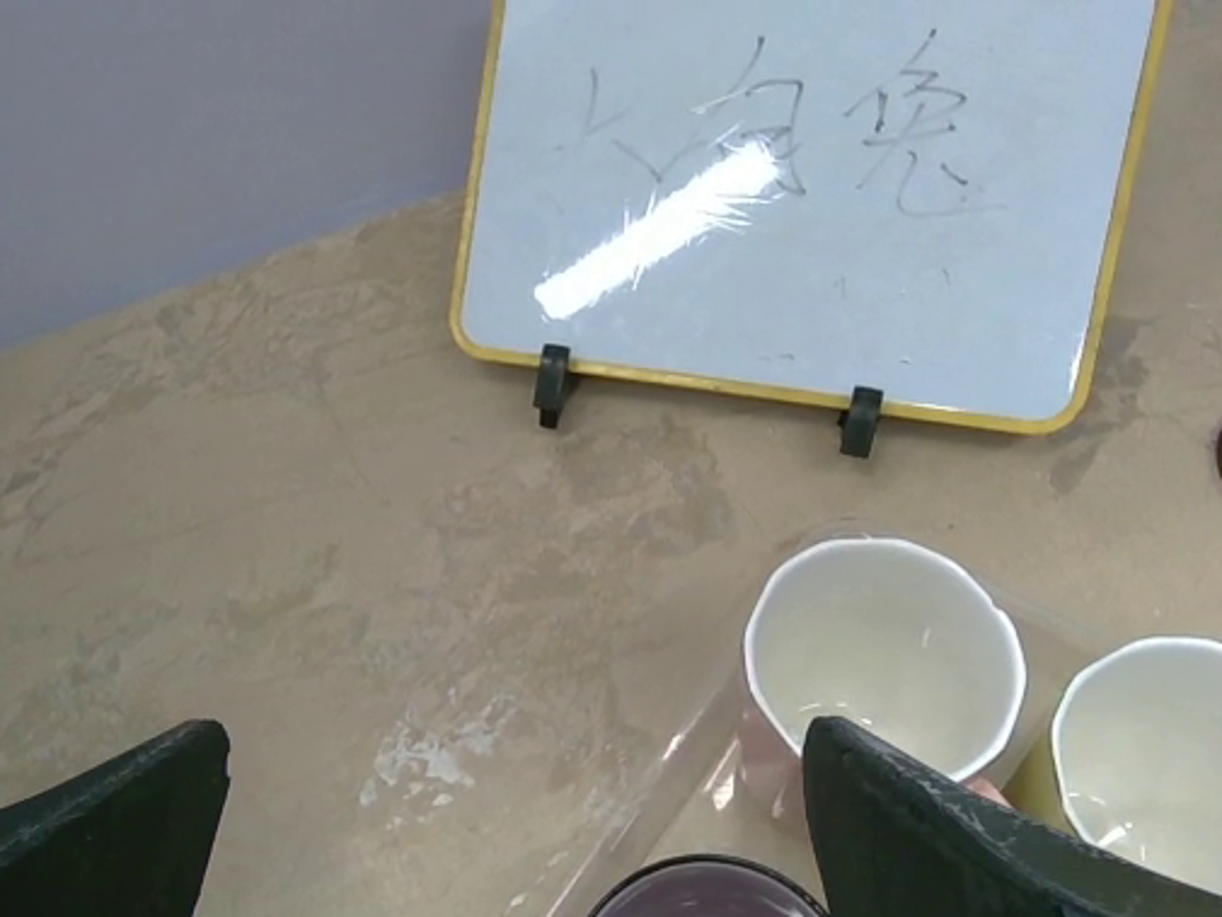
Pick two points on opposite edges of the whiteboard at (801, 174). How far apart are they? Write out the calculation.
True span ~ 29.7 cm
Endpoints: (478, 131), (1121, 218)
Span in pixels = sqrt((1121 - 478)**2 + (218 - 131)**2) = 649 px
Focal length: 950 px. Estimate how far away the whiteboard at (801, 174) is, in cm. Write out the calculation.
Depth = focal length * true span / span in pixels = 950 * 29.7 / 649 = 43.5 cm
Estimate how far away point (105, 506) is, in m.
0.491
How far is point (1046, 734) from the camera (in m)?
0.269
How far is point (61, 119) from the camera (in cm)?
48.1
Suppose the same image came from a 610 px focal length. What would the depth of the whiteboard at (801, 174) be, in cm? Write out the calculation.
Depth = focal length * true span / span in pixels = 610 * 29.7 / 649 = 27.9 cm
